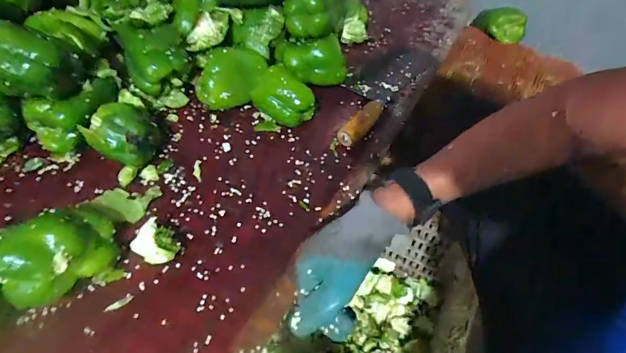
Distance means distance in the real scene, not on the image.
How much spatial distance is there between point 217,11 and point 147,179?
0.273 meters

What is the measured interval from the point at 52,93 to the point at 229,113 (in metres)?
0.222

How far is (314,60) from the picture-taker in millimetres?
584

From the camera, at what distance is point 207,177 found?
524 millimetres

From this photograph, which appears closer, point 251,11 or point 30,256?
point 30,256

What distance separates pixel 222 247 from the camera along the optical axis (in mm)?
467

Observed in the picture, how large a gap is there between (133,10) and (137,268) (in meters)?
0.373

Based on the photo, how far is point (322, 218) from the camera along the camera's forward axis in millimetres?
495

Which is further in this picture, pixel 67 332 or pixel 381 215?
pixel 67 332

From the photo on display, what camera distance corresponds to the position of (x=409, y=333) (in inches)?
27.82

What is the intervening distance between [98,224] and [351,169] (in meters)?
0.321

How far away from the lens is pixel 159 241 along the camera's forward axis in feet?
1.446

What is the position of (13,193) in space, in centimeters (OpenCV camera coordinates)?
(-38.5, 2.2, 50.0)

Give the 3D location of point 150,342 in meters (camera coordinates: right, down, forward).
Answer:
(-0.168, 0.172, 0.403)

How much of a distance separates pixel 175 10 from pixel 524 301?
0.609m

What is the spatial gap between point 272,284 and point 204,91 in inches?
11.67

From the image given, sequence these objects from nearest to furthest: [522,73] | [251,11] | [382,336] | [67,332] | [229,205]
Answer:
1. [67,332]
2. [229,205]
3. [251,11]
4. [382,336]
5. [522,73]

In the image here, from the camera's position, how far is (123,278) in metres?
0.441

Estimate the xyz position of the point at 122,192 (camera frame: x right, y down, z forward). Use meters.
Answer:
(-0.243, 0.021, 0.497)

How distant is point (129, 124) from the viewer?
0.493 meters

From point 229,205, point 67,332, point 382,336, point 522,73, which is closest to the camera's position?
point 67,332

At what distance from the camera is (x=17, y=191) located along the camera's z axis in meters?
0.502
